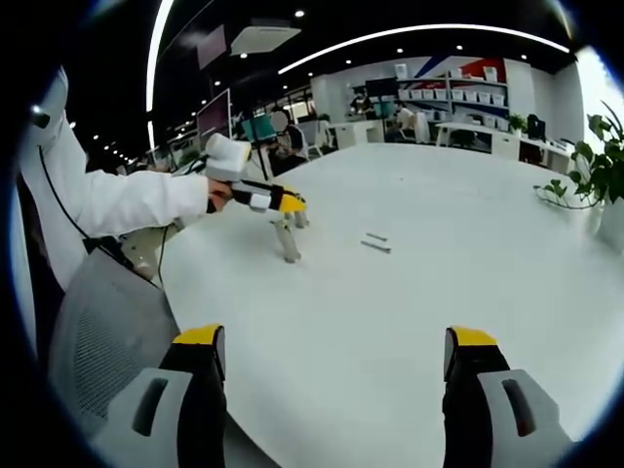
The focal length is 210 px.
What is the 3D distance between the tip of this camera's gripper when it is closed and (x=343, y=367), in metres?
0.07

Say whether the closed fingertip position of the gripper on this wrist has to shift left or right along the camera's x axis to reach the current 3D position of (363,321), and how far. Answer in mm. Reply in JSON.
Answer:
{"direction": "right", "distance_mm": 37}

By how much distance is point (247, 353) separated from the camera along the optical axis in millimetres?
188

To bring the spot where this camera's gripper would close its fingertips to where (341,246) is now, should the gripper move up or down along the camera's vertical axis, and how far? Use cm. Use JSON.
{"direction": "up", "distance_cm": 5.1}

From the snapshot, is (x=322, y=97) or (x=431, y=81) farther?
(x=322, y=97)

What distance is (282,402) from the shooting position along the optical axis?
5.48 inches

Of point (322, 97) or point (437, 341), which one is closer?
point (437, 341)

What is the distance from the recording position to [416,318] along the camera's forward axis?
0.19 metres

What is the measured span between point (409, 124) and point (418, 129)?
0.22 metres

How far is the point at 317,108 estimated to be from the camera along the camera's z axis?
5.20 metres

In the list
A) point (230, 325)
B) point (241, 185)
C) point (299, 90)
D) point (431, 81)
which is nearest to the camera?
point (230, 325)

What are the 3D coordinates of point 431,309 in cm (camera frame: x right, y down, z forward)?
(11.5, 7.6, 19.2)

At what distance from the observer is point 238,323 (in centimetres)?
22.5

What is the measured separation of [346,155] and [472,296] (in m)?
0.84

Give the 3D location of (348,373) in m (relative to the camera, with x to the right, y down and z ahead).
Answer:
(0.022, 0.120, 0.156)

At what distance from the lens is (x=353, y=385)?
0.14 meters

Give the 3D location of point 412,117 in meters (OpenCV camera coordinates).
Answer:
(1.726, -2.371, 3.275)

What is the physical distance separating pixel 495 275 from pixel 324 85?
6545mm

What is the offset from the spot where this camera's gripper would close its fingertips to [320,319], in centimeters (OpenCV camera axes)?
(-0.8, 2.6, 9.0)

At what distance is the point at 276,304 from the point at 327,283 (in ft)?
0.23

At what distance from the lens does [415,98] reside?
12.848 feet

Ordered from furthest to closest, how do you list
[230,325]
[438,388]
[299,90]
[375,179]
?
[299,90], [375,179], [230,325], [438,388]

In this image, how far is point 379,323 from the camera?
0.643 feet

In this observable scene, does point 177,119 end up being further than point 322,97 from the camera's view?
No

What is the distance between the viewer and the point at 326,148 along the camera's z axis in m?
3.44

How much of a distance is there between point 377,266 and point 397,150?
0.79 metres

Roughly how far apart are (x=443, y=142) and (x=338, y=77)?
3.80 metres
